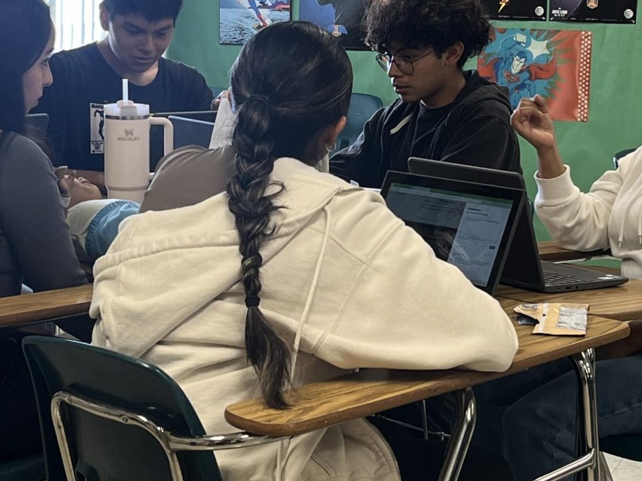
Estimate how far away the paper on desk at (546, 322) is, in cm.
172.1
